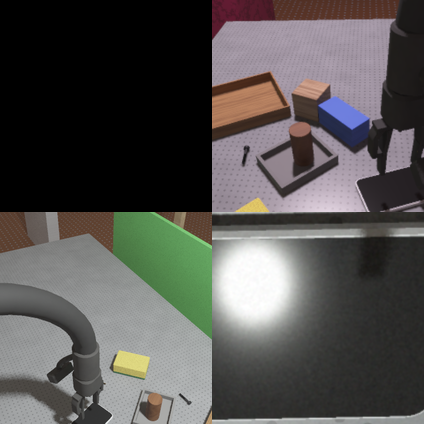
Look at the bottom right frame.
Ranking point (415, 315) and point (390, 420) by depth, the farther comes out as point (390, 420).
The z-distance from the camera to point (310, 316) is 148 millimeters.
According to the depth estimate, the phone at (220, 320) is 145 millimeters from the camera.
